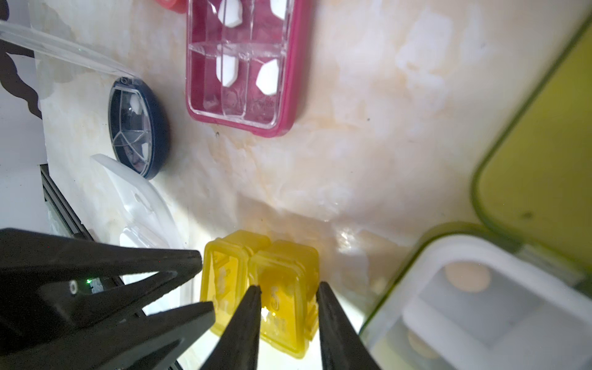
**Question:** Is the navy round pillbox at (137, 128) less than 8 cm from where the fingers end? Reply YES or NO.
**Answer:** NO

